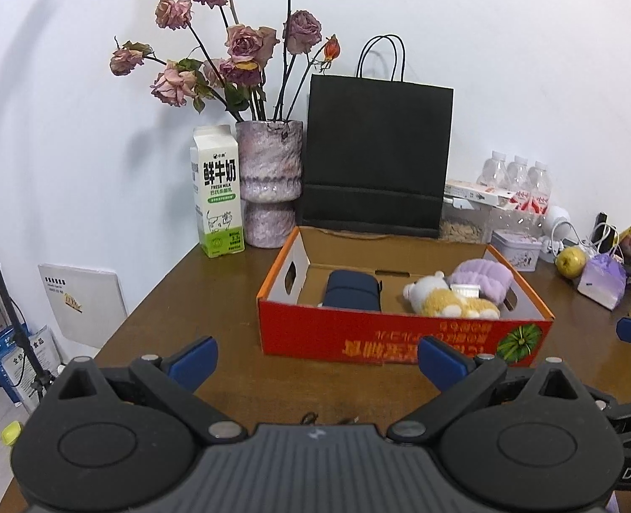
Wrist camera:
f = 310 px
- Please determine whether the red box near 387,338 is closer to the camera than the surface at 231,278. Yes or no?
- yes
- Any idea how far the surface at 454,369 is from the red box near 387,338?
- 203 mm
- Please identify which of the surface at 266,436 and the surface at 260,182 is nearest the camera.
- the surface at 266,436
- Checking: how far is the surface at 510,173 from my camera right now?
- 589 mm
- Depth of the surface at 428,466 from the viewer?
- 46 mm
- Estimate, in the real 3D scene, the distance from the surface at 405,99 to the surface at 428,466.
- 543 mm
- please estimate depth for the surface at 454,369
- 101 mm
